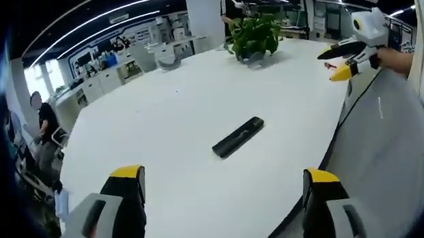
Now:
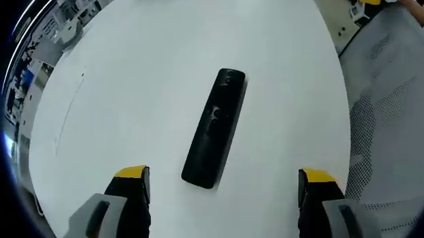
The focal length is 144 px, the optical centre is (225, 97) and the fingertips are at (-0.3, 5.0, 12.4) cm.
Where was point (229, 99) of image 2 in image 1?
[252, 129]
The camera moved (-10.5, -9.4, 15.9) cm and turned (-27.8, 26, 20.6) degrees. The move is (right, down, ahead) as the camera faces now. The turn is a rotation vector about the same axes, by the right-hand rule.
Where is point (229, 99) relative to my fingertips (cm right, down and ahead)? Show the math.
Same point in image 1: (252, 129)
Lens distortion: small
Corrected for the turn = (252, 129) rotated by (27.8, -26, -20.6) degrees = (182, 58)
Disparity in x = 182 - 229 = -47 px
Pixels from centre = 182 - 225 = -43 px
Depth = (focal length * move right - pixels from centre * move ahead) / disparity = (144 * (-10.5) - (-43) * 15.9) / (-47) = (-1512 - (-683.7)) / (-47) = -828.3 / (-47) = 17.6 cm
Right of the camera = (x - centre x) * depth / focal length = (229 - 225) * 17.6 / 144 = 0.5 cm
Down from the camera = (y - centre y) * depth / focal length = (99 - 97) * 17.6 / 144 = 0.2 cm
From the fingertips = (right, down, depth) - fingertips = (0.5, 0.2, 17.6) - (-0.3, 5.0, 12.4) = (0.8, -4.8, 5.2) cm
Would the fingertips close on that exact spot? no
